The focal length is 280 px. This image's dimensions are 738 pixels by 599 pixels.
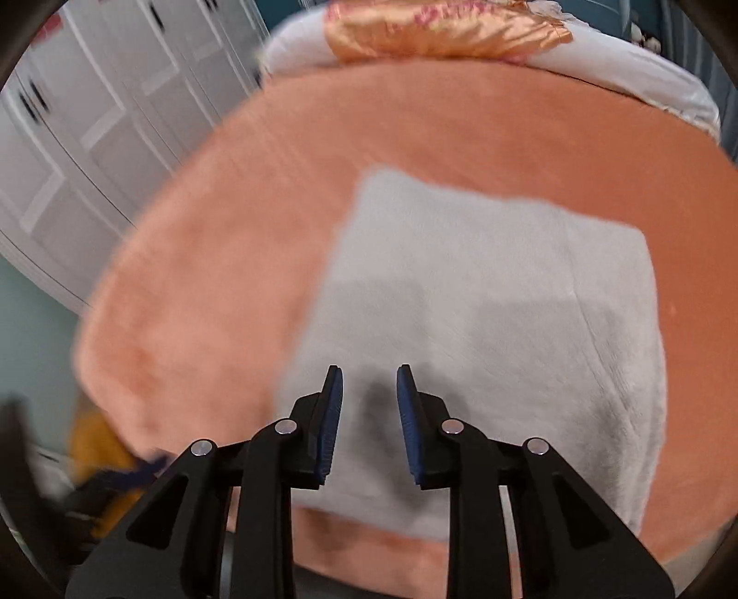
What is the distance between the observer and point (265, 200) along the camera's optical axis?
1.297 feet

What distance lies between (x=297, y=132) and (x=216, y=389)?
0.491 meters

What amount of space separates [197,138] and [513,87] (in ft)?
4.675

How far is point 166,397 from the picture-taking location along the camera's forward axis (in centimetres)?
28.1

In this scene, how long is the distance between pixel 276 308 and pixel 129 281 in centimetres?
42.6

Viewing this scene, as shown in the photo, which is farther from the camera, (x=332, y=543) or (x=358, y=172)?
(x=358, y=172)

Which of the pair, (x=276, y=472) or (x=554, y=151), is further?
(x=554, y=151)

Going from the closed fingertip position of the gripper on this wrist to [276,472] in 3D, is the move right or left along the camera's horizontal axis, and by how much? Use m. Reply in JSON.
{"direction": "left", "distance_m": 0.025}

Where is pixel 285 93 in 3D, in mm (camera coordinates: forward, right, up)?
(667, -255, 647)

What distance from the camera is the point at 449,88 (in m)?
0.445

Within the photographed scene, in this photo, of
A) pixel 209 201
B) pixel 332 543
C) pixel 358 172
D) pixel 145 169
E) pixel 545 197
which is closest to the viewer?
pixel 332 543

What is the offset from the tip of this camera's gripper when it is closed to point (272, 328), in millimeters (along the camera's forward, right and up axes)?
(156, -101, 11)

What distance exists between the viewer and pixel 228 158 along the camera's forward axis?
1.733ft

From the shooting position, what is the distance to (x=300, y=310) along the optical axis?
286mm

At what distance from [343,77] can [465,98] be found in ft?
1.382

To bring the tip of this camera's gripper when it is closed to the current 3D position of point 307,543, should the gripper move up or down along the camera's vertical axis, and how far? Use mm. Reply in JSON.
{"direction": "down", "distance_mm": 167}

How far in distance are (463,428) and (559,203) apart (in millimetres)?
297

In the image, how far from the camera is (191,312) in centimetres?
33.1

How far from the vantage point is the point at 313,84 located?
2.131 ft

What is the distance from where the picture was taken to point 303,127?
0.492 m

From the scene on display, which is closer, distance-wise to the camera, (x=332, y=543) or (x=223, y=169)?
(x=332, y=543)

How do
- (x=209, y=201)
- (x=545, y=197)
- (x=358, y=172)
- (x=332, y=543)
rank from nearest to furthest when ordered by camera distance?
1. (x=332, y=543)
2. (x=545, y=197)
3. (x=358, y=172)
4. (x=209, y=201)

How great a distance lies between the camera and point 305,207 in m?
0.361

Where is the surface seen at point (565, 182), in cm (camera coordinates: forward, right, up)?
(26.4, 24.5, 15.1)

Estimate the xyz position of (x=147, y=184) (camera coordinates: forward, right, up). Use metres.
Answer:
(0.899, -0.993, 0.535)

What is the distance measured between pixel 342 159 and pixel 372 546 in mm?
475

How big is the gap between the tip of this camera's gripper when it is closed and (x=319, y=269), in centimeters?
19.7
